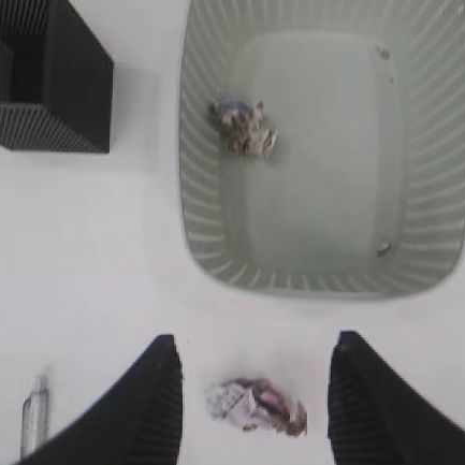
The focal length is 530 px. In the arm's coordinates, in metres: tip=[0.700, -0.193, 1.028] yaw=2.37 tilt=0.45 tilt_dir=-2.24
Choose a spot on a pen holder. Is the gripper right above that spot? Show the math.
Pen holder: at (15, 70)
Spot straight below the gripper: (261, 292)
Gap right in the image ~ -0.175 m
Gap up in the image ~ 0.150 m
Image right, in the arm's axes = (cos(yaw), sin(yaw)) = (cos(2.37), sin(2.37)) = (-0.717, 0.697)
Image up, in the arm's axes = (-sin(yaw), cos(yaw)) = (-0.697, -0.717)
Move = gap right * image right + gap up * image up = -0.175 * (-0.717, 0.697) + 0.150 * (-0.697, -0.717) = (0.021, -0.230) m
New position = tip + move = (0.700, -0.193) + (0.021, -0.230) = (0.721, -0.423) m
Distance to move = sqrt(0.021**2 + (-0.230)**2) = 0.231 m
Lined up (within 0.02 m)? 0.231 >= 0.02, so no
